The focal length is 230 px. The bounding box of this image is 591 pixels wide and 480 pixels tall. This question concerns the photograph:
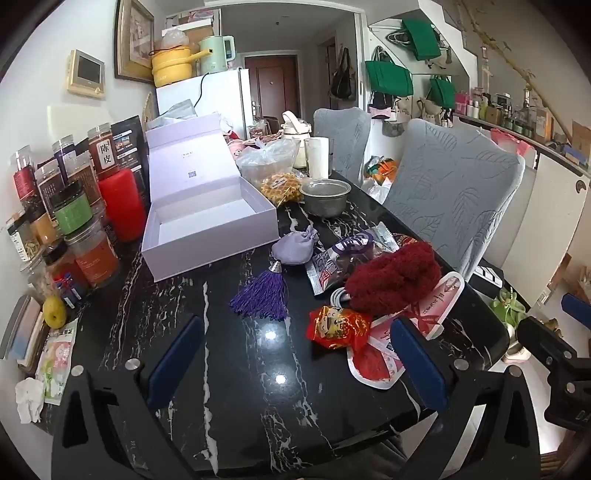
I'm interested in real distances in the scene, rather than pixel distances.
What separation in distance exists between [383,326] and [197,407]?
201 millimetres

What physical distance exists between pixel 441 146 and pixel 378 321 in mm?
604

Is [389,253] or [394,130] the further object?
[394,130]

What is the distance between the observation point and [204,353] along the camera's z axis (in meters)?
0.212

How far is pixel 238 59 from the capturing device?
2.663 metres

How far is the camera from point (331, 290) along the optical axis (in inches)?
11.03

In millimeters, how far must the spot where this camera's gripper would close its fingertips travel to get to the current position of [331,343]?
99

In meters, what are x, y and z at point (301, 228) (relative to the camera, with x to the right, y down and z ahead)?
(0.014, -0.038, 0.406)

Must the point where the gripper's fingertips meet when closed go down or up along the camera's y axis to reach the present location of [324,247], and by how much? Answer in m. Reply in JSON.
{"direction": "up", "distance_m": 0.038}

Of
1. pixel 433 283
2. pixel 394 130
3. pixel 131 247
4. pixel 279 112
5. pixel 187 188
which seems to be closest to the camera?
pixel 433 283

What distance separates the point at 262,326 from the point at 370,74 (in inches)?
82.49

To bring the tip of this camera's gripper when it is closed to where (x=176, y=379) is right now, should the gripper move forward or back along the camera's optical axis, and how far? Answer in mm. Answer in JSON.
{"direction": "back", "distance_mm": 57}

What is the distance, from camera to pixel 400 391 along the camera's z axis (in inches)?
6.50

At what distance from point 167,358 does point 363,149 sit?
846 mm

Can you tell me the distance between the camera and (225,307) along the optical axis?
266mm

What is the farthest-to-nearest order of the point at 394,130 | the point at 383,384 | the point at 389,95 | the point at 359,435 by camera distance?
1. the point at 394,130
2. the point at 389,95
3. the point at 383,384
4. the point at 359,435

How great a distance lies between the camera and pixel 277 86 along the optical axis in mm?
3187

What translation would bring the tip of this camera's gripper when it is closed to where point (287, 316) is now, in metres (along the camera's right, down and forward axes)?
(-0.007, 0.041, 0.122)

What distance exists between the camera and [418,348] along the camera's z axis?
0.078 m

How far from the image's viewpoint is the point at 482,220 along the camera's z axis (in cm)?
39.9

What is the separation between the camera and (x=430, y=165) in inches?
21.92

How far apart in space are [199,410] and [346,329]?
162 millimetres

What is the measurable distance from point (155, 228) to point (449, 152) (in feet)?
2.550

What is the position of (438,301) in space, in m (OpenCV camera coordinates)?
(0.150, 0.054, 0.197)

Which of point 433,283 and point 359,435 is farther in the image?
point 433,283

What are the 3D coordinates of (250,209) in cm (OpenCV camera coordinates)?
(-9.2, -8.6, 47.3)

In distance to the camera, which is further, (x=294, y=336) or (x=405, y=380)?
(x=294, y=336)
